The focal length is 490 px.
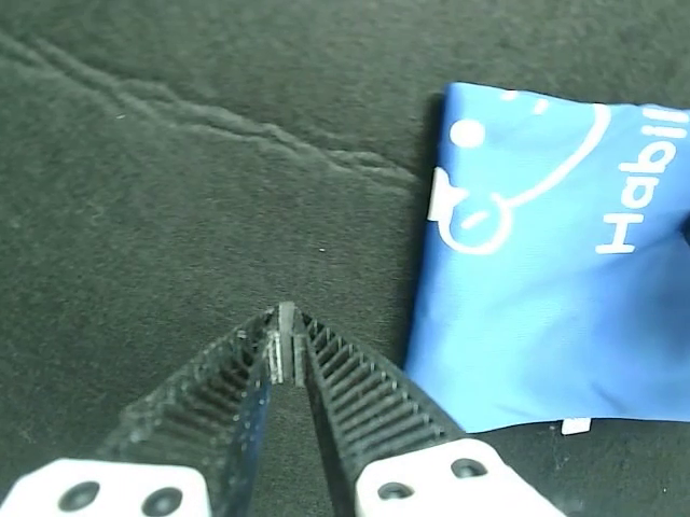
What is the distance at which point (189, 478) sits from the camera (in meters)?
0.073

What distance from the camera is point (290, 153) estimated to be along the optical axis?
0.202m

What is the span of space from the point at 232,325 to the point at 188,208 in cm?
5.7

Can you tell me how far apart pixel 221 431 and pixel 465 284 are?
0.155 m

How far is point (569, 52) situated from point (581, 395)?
16.3 cm

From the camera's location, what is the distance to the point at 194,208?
0.208 m

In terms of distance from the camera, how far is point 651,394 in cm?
24.5

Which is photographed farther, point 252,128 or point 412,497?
point 252,128

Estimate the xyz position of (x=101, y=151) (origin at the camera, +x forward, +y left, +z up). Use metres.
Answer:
(0.202, 0.094, 0.041)

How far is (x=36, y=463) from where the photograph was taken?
245 millimetres

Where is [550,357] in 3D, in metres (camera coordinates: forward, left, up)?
(0.240, -0.106, -0.052)

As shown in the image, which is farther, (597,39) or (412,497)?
(597,39)

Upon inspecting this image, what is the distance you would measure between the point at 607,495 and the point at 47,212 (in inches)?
12.82

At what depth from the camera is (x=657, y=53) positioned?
0.637 feet

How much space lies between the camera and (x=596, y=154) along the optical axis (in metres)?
0.207

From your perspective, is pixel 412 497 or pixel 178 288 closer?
pixel 412 497

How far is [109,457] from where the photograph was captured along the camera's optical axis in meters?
0.079

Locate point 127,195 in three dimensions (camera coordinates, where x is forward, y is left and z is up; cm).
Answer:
(20.7, 8.6, 2.3)

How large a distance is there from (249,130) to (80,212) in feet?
0.267

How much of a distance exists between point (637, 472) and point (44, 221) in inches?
13.06

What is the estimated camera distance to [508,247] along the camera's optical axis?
21.5 centimetres
